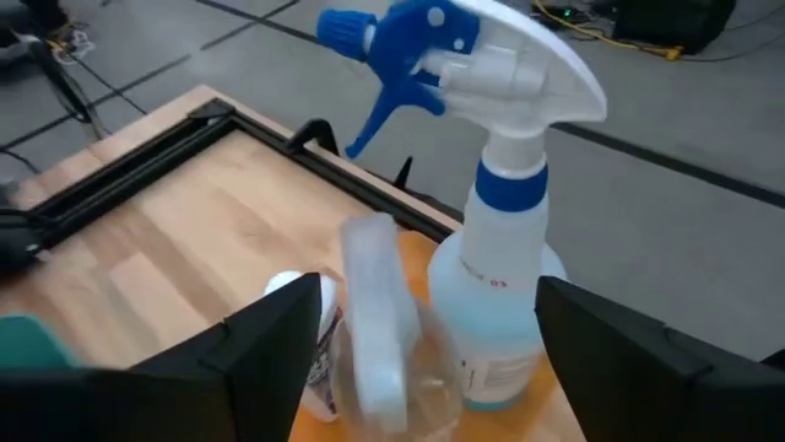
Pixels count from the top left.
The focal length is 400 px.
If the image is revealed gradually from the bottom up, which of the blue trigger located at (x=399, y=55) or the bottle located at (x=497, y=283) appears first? the bottle
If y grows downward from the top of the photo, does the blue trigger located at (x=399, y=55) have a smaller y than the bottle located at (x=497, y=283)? yes
